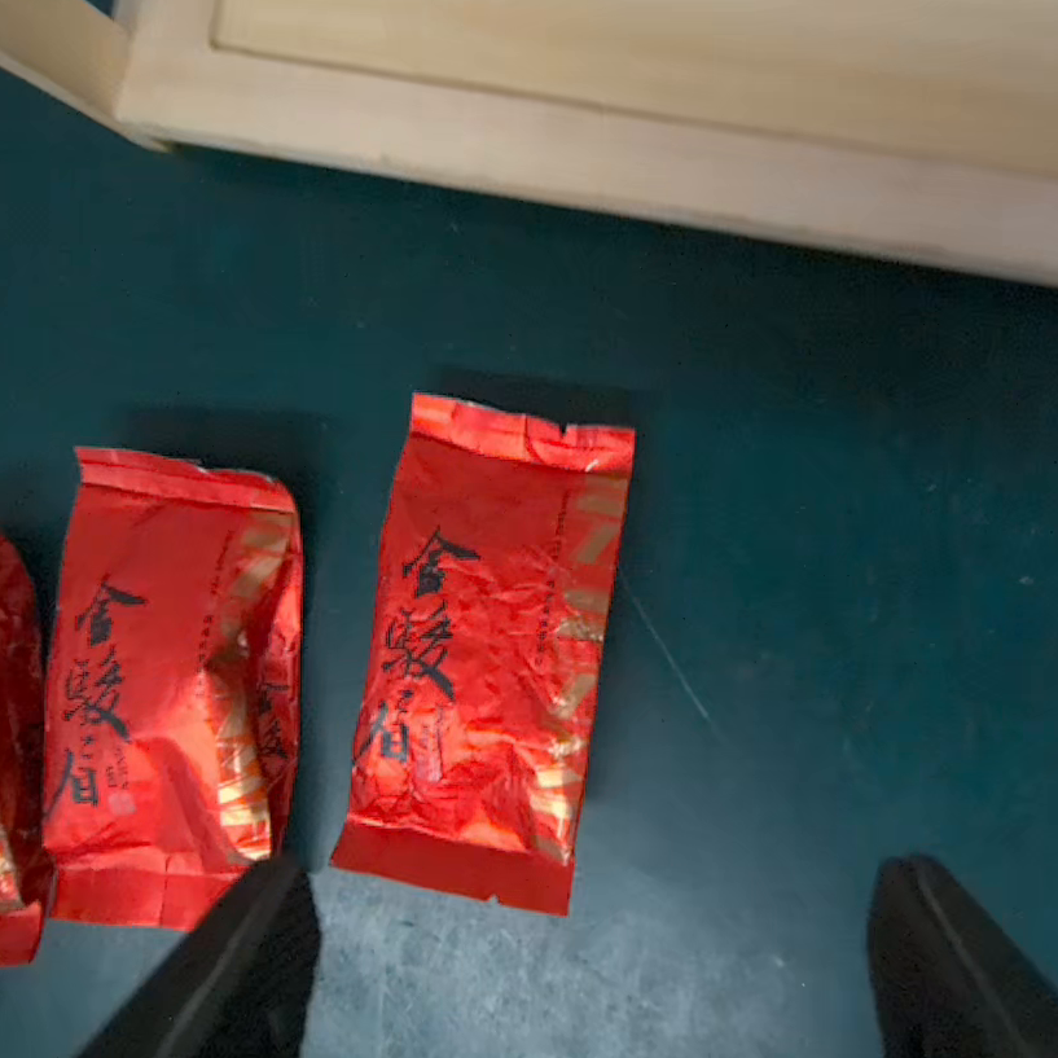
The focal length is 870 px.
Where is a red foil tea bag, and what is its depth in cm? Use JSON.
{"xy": [179, 611], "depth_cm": 19.8}
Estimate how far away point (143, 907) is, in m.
0.204
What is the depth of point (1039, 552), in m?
0.208
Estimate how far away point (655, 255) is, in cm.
22.1
